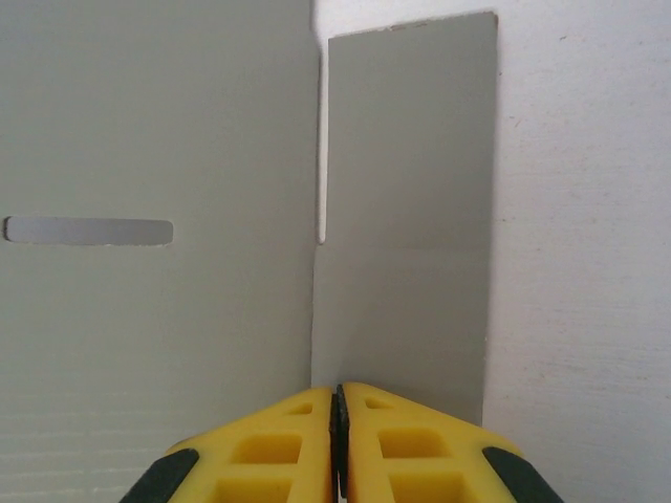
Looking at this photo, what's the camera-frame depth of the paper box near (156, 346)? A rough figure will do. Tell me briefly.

Close to 10 centimeters.

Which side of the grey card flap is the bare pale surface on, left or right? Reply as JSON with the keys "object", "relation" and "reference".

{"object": "bare pale surface", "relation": "right of", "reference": "grey card flap"}

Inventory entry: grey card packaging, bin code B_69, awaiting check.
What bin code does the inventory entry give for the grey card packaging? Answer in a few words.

Bin code B_69

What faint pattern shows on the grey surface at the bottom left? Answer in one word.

Stripes

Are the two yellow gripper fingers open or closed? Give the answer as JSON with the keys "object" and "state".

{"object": "yellow gripper fingers", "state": "closed"}

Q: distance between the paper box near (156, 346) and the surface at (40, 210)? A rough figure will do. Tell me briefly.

Straight line: 4 centimeters.

